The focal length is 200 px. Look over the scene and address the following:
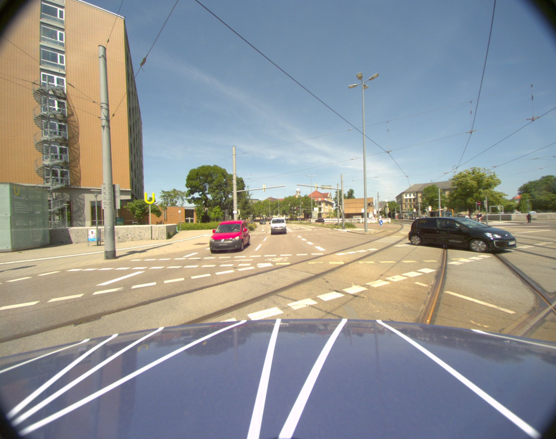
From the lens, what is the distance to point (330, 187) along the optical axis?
25.4m

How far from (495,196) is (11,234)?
11822 centimetres

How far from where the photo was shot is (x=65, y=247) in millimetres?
14792

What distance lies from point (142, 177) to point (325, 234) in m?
68.4

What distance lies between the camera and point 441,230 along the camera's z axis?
349 inches

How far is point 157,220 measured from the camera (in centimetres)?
4077

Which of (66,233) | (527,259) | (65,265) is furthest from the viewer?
(66,233)

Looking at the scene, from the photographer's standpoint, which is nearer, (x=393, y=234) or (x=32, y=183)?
(x=393, y=234)

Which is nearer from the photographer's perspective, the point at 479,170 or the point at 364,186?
the point at 364,186

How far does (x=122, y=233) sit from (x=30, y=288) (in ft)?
42.8

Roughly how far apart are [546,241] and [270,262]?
48.6ft

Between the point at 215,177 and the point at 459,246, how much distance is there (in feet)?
231

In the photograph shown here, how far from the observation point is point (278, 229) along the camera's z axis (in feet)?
73.3

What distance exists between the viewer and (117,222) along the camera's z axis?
32189 mm

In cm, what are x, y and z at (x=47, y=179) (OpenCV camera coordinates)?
(-3445, -633, 2899)

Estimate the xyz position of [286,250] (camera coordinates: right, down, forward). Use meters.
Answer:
(0.37, 1.56, 10.41)

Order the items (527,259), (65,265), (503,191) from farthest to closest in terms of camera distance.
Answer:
(503,191)
(65,265)
(527,259)

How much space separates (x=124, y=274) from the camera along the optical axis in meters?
7.06

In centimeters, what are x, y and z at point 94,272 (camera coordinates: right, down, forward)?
(-731, 200, 774)

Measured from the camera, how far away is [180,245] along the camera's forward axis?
50.8ft

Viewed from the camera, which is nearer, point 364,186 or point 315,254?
point 315,254

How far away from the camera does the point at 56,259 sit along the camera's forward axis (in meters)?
10.2

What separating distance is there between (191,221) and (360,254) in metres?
43.7
